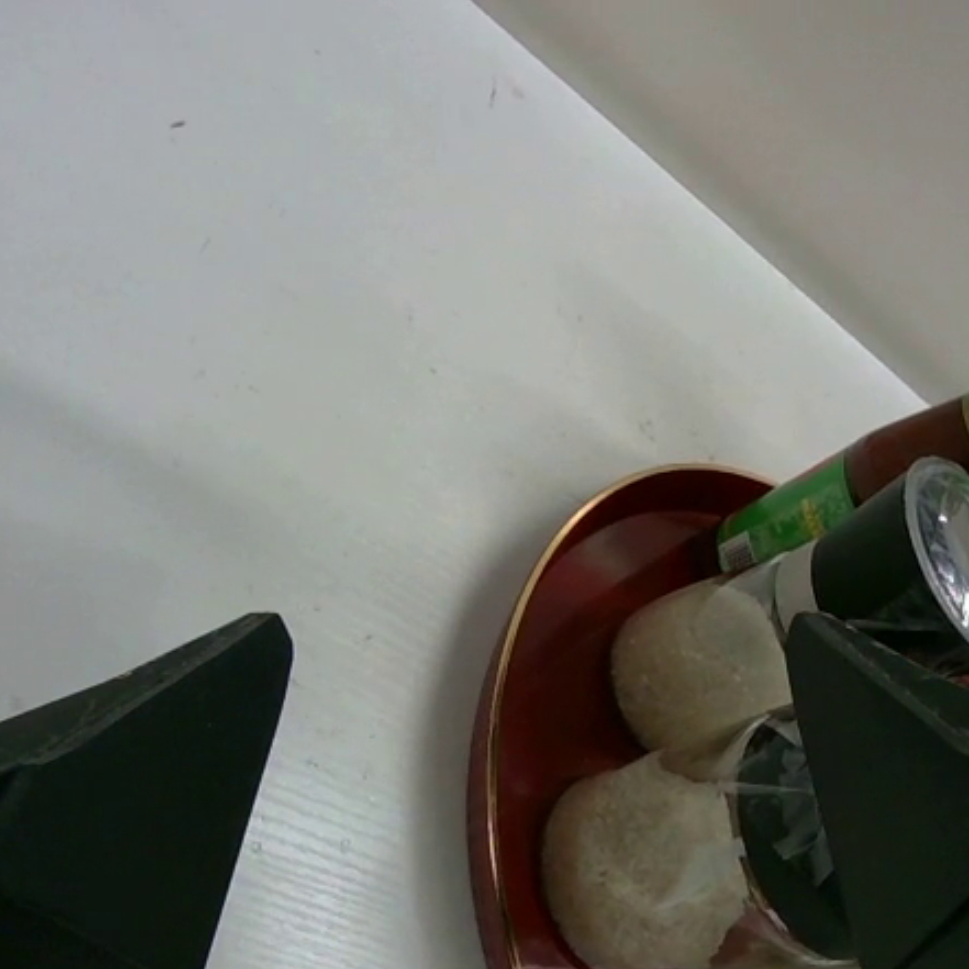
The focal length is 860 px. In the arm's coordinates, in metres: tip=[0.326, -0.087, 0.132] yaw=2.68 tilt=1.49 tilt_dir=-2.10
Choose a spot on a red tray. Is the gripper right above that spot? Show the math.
Red tray: pixel (550, 728)
Spot straight below the gripper: (271, 794)
Error right in the picture ≈ 0.087 m
Error up in the picture ≈ 0.038 m
Picture right, in the arm's axes = (cos(yaw), sin(yaw)) = (cos(2.68), sin(2.68)) = (-0.895, 0.445)
Picture up, in the arm's axes = (-sin(yaw), cos(yaw)) = (-0.445, -0.895)
Move = error right × picture right + error up × picture up = 0.087 × (-0.895, 0.445) + 0.038 × (-0.445, -0.895) = (-0.095, 0.005) m
New position = tip + move = (0.326, -0.087) + (-0.095, 0.005) = (0.231, -0.082) m
Distance to move = √((-0.095)² + 0.005²) = 0.095 m
Lined up (within 0.02 m)? 0.095 ≥ 0.02, so no
